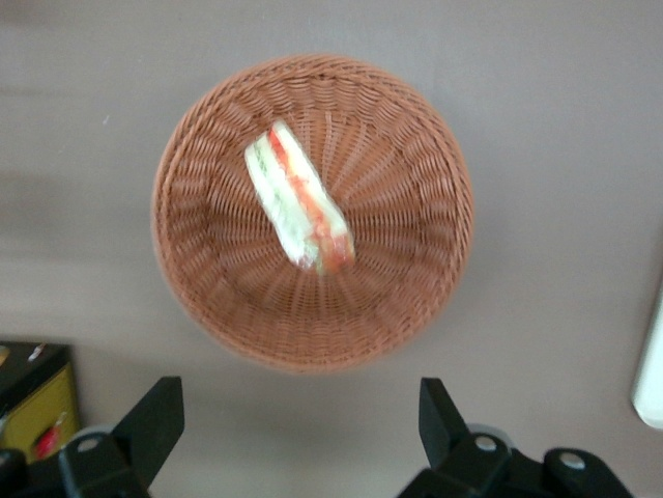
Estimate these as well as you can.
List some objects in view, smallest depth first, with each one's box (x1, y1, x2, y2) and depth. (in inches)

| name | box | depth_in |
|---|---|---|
| wrapped sandwich | [244, 121, 354, 275] | 11.7 |
| brown wicker basket | [153, 55, 472, 371] | 15.7 |
| black and yellow box | [0, 339, 80, 463] | 16.3 |

